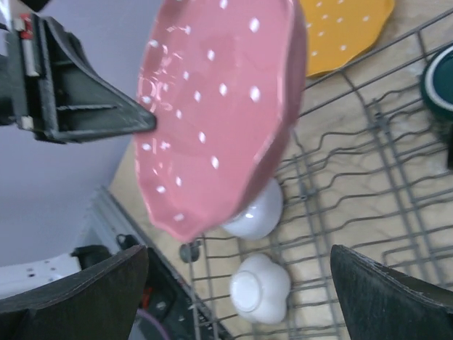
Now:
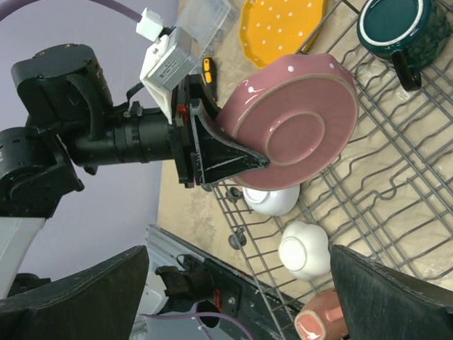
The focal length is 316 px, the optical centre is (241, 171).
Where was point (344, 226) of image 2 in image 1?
[313, 282]
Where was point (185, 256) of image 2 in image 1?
[127, 236]
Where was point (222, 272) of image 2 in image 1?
[161, 269]
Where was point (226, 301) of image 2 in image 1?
[155, 304]
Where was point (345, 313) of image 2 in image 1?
on the gripper
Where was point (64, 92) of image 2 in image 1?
moved
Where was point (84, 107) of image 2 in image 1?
moved
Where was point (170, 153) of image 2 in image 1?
moved
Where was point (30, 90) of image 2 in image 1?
moved
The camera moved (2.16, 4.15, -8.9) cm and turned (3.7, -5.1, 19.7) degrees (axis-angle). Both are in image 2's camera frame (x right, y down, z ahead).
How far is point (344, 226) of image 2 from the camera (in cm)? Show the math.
Match in image 1: (313, 282)
Lens distortion: small
Corrected for the turn = (313, 282) rotated by (-3.7, 5.1, -19.7) degrees = (384, 271)
Shift in y = 271 - 226 = 45 px
Pixels from centre = 271 - 171 = 100 px
Depth = (focal length * move down - pixels from centre * move ahead) / shift = (316 * 4.15 - 100 * (-8.9)) / 45 = (1311.4 - (-890)) / 45 = 2201.4 / 45 = 48.9 cm
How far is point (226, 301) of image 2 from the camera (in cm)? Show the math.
Match in image 1: (155, 304)
Lens distortion: small
Corrected for the turn = (155, 304) rotated by (-3.7, 5.1, -19.7) degrees = (236, 343)
Shift in y = 343 - 301 = 42 px
Pixels from centre = 343 - 171 = 172 px
Depth = (focal length * move down - pixels from centre * move ahead) / shift = (316 * 4.15 - 172 * (-8.9)) / 42 = (1311.4 - (-1530.8)) / 42 = 2842.2 / 42 = 67.7 cm
